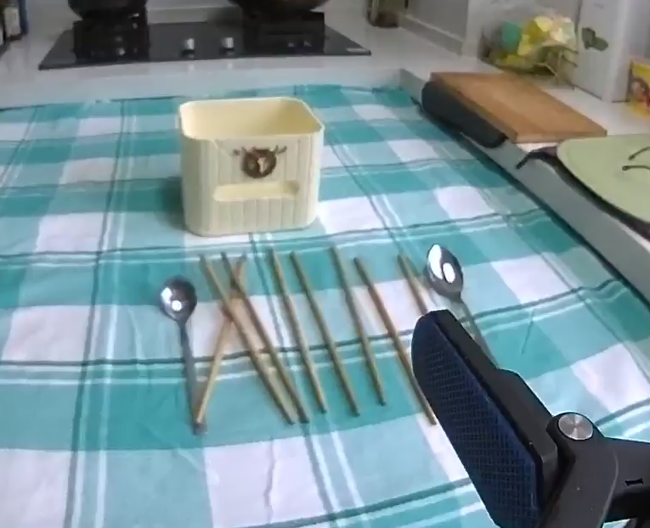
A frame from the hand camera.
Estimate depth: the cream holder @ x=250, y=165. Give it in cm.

55.2

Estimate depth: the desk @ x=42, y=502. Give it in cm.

29.9

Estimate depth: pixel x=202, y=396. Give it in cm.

40.7

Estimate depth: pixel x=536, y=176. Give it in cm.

70.8

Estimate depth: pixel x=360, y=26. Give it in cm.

139.5

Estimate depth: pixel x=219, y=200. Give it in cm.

57.0

